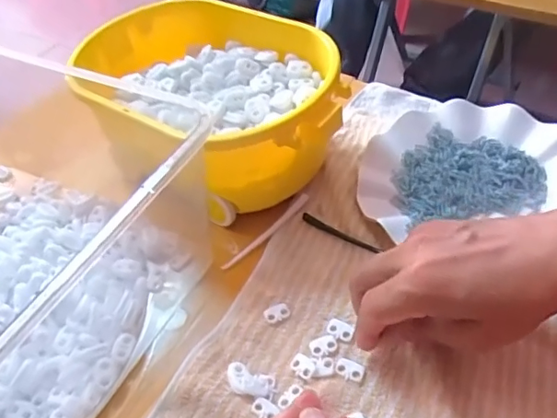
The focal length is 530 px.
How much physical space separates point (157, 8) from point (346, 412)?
0.39 metres

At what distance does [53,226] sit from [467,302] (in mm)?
334

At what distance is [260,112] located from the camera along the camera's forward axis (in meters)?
0.43

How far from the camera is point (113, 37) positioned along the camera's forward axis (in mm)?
497

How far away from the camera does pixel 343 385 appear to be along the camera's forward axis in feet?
1.12

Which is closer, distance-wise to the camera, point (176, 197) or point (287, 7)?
point (176, 197)

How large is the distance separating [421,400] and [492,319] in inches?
2.91

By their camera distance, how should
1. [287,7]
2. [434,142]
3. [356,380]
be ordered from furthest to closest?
[287,7], [434,142], [356,380]

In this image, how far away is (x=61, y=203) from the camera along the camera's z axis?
45.8 cm

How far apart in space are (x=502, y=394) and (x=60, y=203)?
374 millimetres

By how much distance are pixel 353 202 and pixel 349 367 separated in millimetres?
137

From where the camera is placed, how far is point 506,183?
425mm

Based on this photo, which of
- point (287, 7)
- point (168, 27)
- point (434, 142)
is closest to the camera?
point (434, 142)

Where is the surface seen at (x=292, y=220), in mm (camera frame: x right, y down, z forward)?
(12, 10, 440)

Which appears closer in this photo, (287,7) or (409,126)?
(409,126)

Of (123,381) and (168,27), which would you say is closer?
(123,381)

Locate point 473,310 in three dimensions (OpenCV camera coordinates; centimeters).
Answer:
(10.6, 5.5, 28.4)

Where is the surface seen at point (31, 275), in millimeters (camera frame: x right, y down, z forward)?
(-187, 51, 398)

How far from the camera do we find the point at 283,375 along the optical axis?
35.2 cm

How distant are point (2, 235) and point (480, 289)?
38.3 cm

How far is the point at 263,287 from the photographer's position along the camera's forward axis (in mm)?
400

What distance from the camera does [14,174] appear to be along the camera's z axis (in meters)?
0.50

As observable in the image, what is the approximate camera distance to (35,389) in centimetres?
35.8
